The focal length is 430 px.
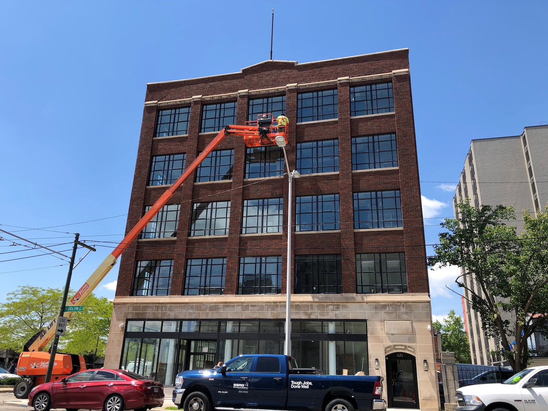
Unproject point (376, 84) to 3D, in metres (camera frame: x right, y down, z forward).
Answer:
(6.95, -8.26, 29.38)

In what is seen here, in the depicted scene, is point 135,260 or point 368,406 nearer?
point 368,406

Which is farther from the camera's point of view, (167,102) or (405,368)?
(167,102)

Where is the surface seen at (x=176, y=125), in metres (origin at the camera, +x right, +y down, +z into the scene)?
(-7.35, -5.98, 32.47)

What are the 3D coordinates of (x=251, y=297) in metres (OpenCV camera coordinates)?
(-1.35, 5.52, 26.02)

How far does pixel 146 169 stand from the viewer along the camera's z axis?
31.4 meters

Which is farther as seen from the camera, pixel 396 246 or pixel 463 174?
pixel 463 174

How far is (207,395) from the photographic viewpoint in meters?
13.9

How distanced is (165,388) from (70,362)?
5416 millimetres

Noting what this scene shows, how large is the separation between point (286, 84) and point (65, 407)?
2365cm

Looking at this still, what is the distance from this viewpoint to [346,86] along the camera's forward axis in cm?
2947

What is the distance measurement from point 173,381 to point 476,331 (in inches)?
2311

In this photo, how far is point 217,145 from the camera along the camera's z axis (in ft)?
100

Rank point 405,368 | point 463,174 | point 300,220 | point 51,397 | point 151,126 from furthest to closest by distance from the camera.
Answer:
1. point 463,174
2. point 151,126
3. point 300,220
4. point 405,368
5. point 51,397

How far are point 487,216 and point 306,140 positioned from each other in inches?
494

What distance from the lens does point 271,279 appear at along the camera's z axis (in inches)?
1038

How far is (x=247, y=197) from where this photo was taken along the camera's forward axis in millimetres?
28688

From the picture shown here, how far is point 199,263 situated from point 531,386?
20208 millimetres

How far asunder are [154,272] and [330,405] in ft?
61.7

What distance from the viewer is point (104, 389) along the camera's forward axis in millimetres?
15547

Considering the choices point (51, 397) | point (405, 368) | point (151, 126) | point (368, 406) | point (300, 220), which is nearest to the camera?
point (368, 406)

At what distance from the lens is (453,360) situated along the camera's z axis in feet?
66.2

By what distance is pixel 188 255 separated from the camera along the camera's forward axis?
28297 mm
